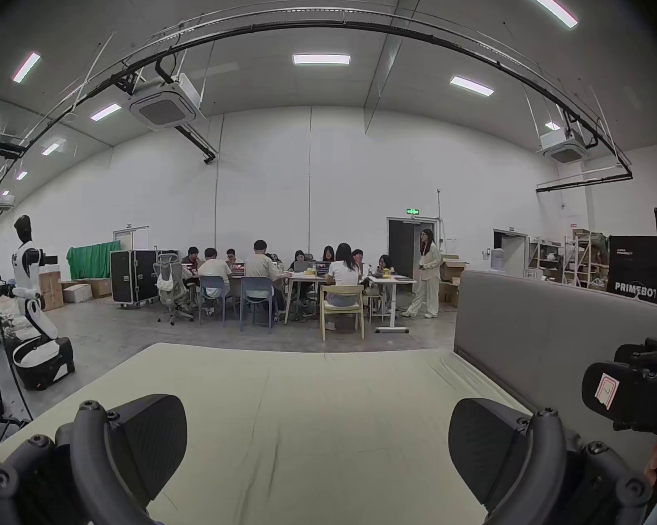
Determine whether pixel [480, 176] is positioned farther from the camera than pixel [182, 275]. (yes/no)
Yes.
Pixel [393, 124] further away than pixel [117, 285]? (yes/no)
Yes.
Compute the depth of pixel [334, 176] in camera coordinates. Measure in feet.
20.1 feet.
